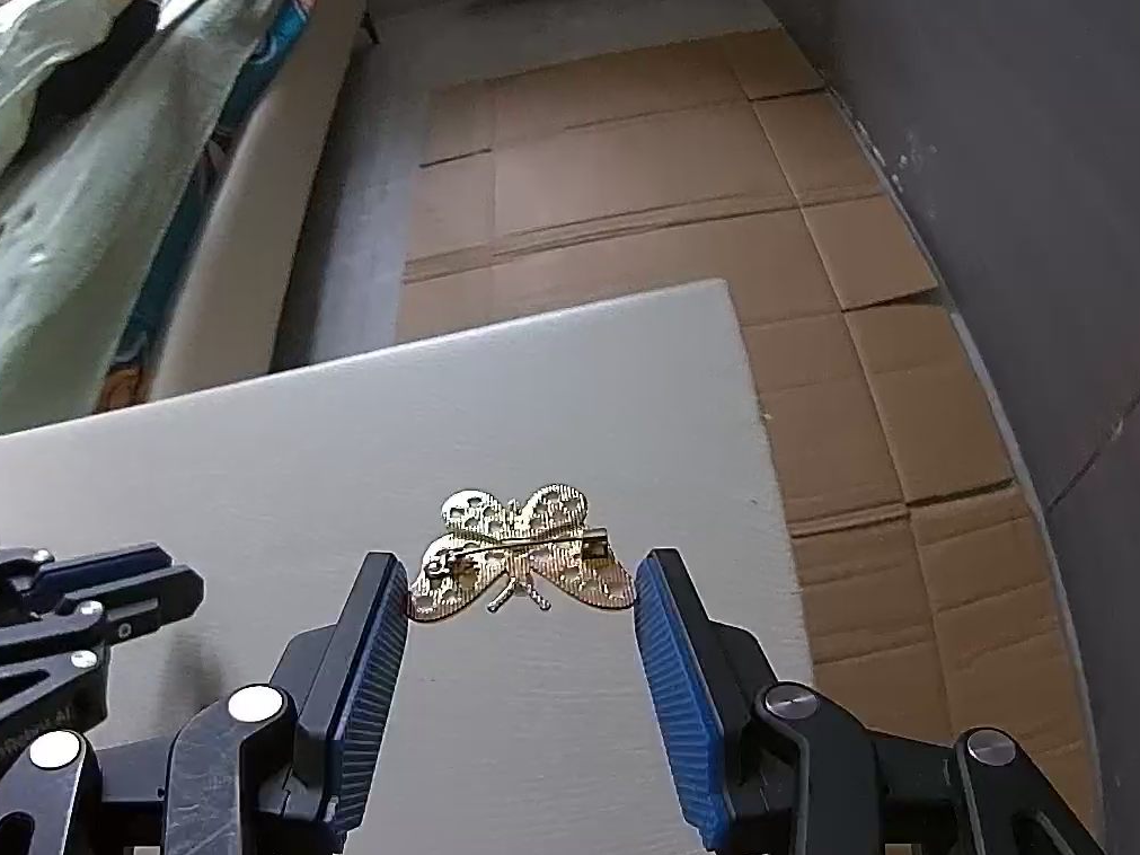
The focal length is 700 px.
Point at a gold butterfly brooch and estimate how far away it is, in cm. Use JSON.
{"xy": [492, 539], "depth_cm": 13.0}
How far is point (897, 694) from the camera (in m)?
0.500
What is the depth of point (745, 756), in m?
0.070
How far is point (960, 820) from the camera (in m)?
0.054
